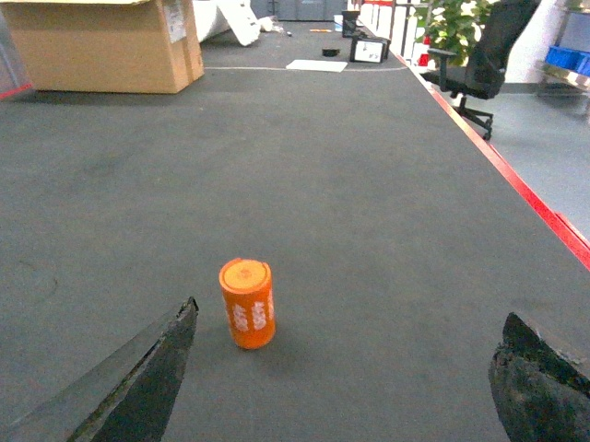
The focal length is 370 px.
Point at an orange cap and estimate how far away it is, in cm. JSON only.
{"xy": [247, 302], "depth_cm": 32.1}
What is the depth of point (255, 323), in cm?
33.9
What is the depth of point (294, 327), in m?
0.384
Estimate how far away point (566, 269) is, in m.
0.465
